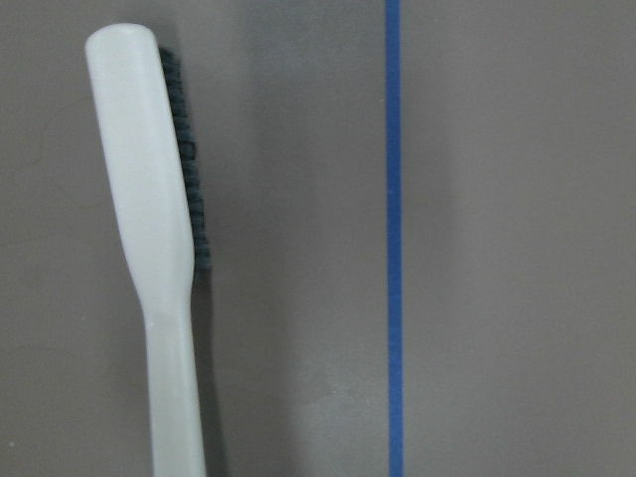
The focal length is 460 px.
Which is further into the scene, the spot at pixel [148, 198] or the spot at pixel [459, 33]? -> The spot at pixel [459, 33] is further away.
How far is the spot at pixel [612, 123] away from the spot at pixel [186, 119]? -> Around 27.5 cm, point to point.
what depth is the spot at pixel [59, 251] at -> The depth is 30.1 cm.
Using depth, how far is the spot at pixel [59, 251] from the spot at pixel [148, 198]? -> ~9.9 cm
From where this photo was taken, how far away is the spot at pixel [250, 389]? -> Somewhere near 30.4 cm.
